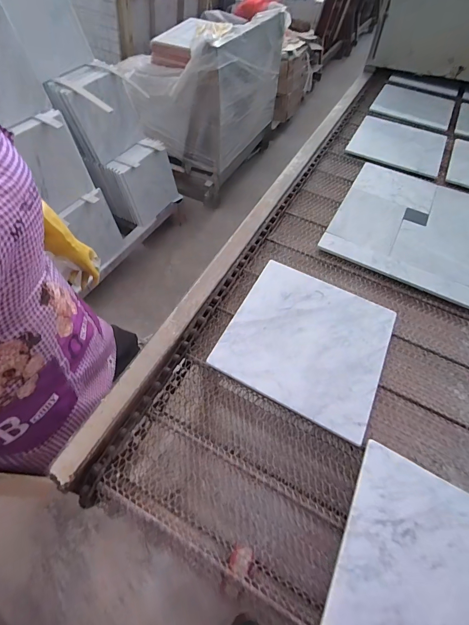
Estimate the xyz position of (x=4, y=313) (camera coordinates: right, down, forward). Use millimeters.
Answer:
(-326, 0, 457)

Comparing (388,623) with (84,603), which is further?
(84,603)

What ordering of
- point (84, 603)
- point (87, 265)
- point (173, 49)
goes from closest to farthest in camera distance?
1. point (87, 265)
2. point (84, 603)
3. point (173, 49)

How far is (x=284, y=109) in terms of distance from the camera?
7.260 feet

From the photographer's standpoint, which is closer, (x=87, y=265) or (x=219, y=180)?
(x=87, y=265)

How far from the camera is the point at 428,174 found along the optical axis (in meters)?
1.004

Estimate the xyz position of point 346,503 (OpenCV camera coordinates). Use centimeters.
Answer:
(17.1, 29.0, 53.4)

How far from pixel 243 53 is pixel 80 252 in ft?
4.359

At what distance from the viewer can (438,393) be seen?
64.6cm

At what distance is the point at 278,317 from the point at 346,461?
282 millimetres

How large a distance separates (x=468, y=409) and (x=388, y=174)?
0.711 meters

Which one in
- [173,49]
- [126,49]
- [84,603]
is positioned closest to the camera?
[84,603]

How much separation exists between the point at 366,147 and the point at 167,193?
0.988 m

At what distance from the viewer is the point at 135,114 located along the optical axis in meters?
1.444

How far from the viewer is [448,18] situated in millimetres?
1232

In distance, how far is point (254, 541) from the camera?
511 millimetres

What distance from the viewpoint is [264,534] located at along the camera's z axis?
20.31 inches

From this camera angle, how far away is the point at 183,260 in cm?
168.6

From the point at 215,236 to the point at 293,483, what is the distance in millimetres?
1422

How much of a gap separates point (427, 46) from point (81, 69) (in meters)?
1.474

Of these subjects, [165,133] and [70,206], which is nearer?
[70,206]

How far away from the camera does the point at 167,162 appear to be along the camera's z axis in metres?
1.552

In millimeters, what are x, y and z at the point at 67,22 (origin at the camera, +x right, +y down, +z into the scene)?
(-672, -1166, 1203)
